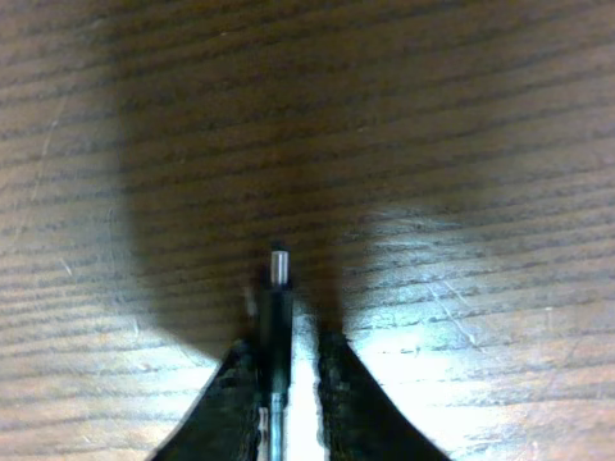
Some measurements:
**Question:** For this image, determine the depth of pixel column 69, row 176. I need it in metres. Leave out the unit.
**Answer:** 0.078

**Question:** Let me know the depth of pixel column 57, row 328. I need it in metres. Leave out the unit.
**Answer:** 0.092

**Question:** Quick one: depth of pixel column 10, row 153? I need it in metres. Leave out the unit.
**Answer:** 0.076

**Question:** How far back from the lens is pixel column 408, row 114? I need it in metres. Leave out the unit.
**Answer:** 0.076

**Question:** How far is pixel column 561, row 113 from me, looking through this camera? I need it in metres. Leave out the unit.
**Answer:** 0.077

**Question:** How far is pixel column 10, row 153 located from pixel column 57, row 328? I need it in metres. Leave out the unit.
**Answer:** 0.041

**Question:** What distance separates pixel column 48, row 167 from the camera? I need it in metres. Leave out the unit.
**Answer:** 0.077

